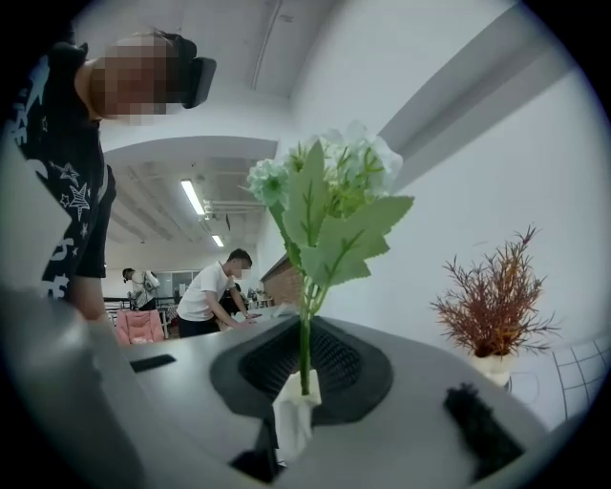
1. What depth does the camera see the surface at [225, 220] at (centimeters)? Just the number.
352.2
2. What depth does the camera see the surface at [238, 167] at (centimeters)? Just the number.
230.0
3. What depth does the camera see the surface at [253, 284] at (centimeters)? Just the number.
506.3
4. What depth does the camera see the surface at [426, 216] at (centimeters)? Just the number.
42.9
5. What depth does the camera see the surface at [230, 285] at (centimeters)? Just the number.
135.0
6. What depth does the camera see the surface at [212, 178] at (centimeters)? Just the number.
241.4
